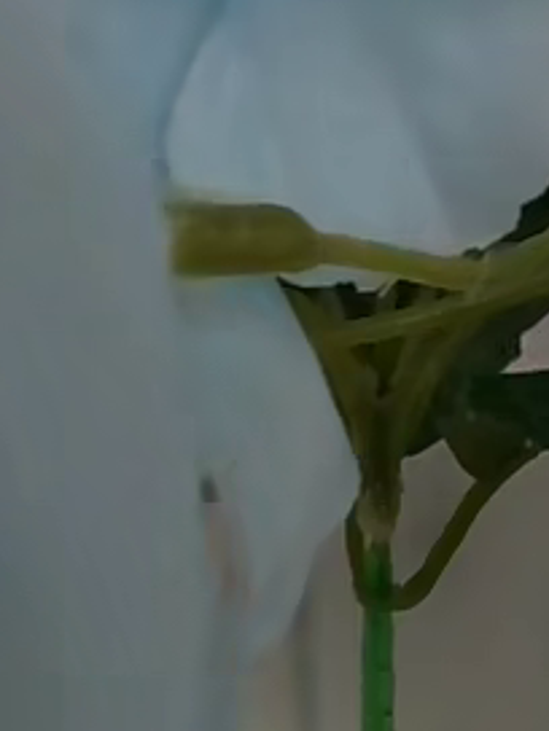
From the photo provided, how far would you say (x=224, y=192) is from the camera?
0.209ft

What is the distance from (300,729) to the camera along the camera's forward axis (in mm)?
142

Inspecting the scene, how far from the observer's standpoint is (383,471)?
112 millimetres

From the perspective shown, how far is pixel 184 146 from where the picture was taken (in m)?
0.065

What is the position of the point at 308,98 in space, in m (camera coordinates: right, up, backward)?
(0.002, 0.015, -0.065)

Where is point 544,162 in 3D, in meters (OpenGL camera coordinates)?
(0.015, 0.011, -0.062)

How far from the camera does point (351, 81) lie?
6.4 cm

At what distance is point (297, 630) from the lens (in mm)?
141

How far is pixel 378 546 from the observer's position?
117 millimetres

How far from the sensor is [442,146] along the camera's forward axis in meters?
0.064

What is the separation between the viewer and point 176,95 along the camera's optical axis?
67 millimetres
